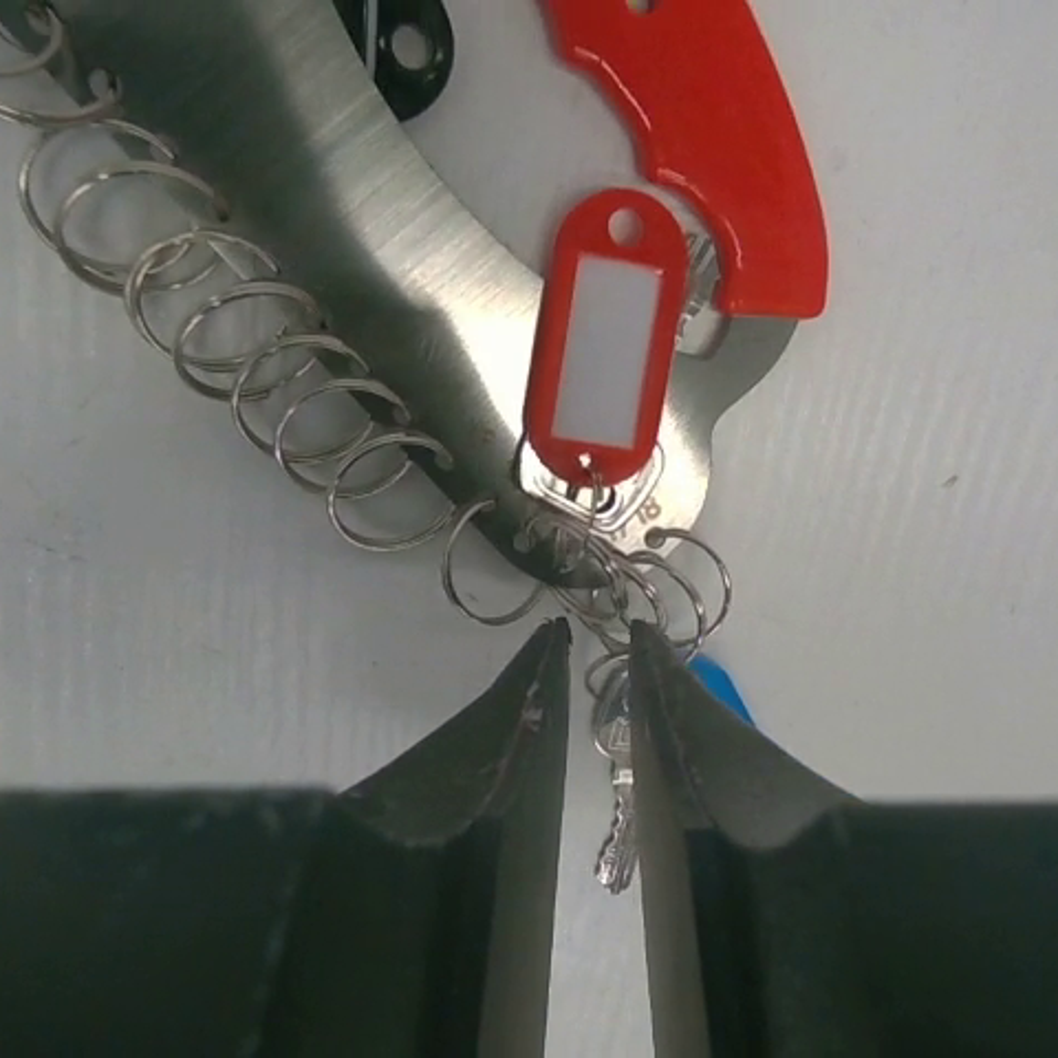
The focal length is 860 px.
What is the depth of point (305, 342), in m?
0.135
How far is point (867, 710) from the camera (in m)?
0.187
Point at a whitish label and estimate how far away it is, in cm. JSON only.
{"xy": [605, 329], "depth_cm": 14.3}
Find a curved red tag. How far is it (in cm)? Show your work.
Pixel: (704, 122)
Opposite edges: (648, 178), (785, 90)
Size in the image = sqrt((785 - 648)**2 + (178 - 90)**2) = 163 px
Physical size ~ 2.7 cm
Distance from the camera = focal length * physical size / size in the image = 860 * 2.7 / 163 = 14.2 cm
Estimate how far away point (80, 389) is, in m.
0.132
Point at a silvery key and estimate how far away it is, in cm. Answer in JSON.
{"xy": [613, 796], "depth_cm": 17.8}
